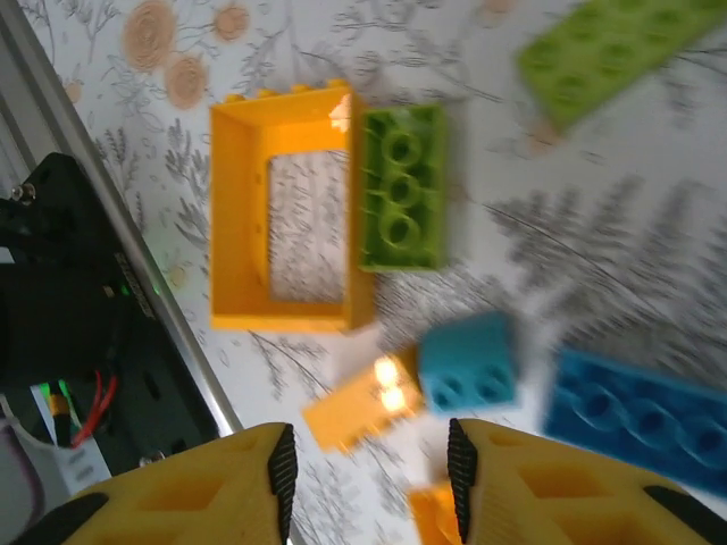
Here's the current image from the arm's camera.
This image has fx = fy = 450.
The distance between the camera and the surface at x=287, y=132 comes out to 210mm.
Measured from the camera, the closer of the surface at x=567, y=346 and the surface at x=384, y=523 is the surface at x=567, y=346.
The distance between the lens and the surface at x=359, y=190 is 176mm.
From the surface at x=567, y=346 to the surface at x=359, y=190 it is 101mm.
